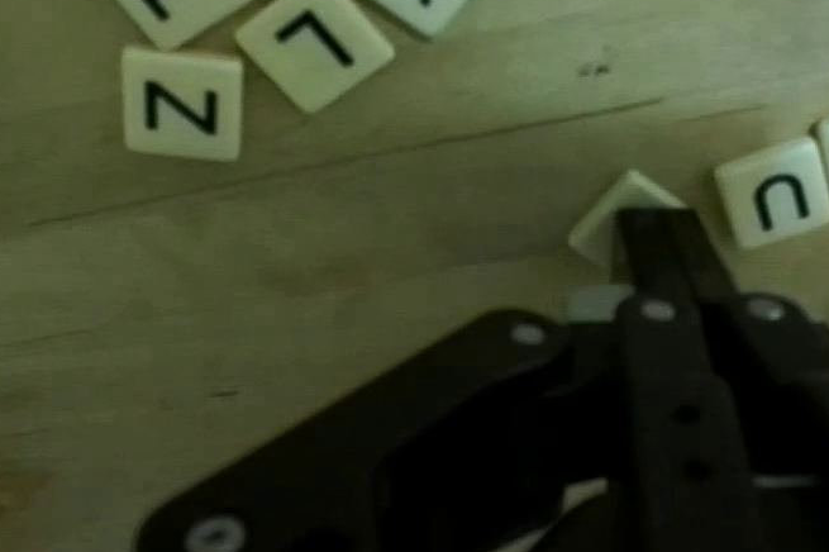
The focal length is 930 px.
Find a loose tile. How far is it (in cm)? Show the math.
Position in the image: (303, 66)
Opposite edges: (272, 79), (358, 9)
Apparent size = sqrt((358 - 272)**2 + (79 - 9)**2) = 111 px
Physical size ~ 1.9 cm
Depth = focal length * physical size / apparent size = 930 * 1.9 / 111 = 15.9 cm
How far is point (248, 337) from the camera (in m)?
0.184
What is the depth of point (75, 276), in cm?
17.4
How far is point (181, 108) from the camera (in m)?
0.152
